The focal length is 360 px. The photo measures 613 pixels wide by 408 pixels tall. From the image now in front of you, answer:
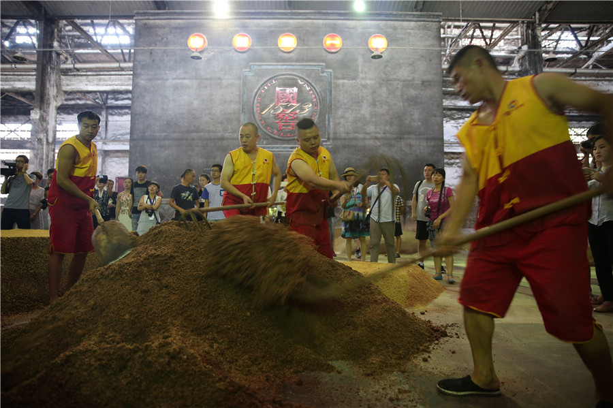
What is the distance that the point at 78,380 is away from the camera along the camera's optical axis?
4.75 feet

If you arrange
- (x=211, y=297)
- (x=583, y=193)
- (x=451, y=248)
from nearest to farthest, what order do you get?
(x=583, y=193) → (x=451, y=248) → (x=211, y=297)

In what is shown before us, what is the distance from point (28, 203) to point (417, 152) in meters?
8.51

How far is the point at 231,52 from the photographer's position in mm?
9820

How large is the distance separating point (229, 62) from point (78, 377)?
378 inches

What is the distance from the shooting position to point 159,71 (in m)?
9.92

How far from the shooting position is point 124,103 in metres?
16.4

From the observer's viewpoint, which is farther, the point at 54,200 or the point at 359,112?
the point at 359,112

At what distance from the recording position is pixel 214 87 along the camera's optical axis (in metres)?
9.79

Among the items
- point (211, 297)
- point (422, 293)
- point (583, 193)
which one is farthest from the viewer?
point (422, 293)

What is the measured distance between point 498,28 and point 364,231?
416 inches

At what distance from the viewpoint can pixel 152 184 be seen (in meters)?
6.14

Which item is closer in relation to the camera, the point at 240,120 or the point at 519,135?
the point at 519,135

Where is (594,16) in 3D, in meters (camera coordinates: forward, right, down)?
(11.02, 8.85, -5.76)

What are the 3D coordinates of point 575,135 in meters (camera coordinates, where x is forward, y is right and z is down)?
(15.34, 11.54, -2.92)

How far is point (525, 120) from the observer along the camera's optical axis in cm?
159

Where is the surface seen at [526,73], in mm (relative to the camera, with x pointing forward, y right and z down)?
(11805, 7240, -4310)

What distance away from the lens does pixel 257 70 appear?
9.73m

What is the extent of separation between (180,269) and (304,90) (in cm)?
818

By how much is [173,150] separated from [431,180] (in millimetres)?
6950

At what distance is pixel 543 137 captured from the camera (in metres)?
1.56

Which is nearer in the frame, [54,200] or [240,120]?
[54,200]

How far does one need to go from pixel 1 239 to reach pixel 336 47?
8085 mm
